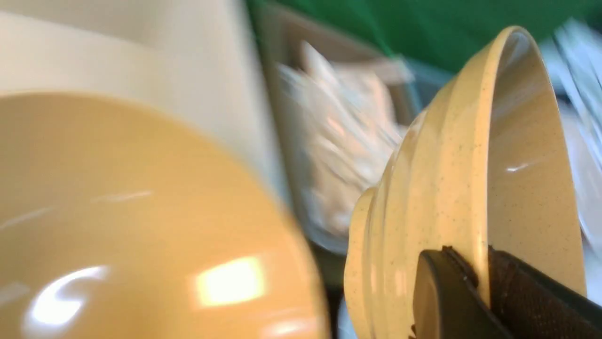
Q: Let me know the depth of the point at column 95, row 72.
A: ~44.6cm.
Q: please estimate depth for the bowl at column 437, row 179
A: ~12.1cm.
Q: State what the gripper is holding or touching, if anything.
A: A stack of yellow bowl-like dishes.
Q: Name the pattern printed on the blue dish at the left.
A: The dish is plain yellow, not blue.
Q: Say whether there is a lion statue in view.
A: No, there is no lion statue in view.
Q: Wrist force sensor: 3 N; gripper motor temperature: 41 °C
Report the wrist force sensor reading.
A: 3 N
